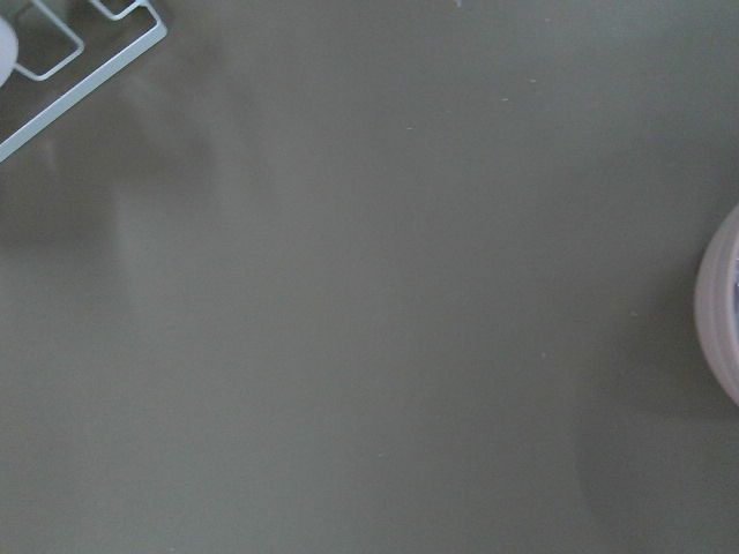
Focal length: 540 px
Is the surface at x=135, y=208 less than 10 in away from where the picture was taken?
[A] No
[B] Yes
[A]
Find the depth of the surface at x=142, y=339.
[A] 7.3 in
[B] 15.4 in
[B]
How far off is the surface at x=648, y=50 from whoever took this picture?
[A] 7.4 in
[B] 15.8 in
[B]
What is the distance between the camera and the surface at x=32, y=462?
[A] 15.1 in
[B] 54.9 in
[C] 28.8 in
[A]
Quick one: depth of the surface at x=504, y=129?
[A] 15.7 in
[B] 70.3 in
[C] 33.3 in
[A]
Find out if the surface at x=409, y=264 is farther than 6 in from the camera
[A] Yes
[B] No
[A]
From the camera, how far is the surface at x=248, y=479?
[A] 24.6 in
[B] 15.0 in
[B]
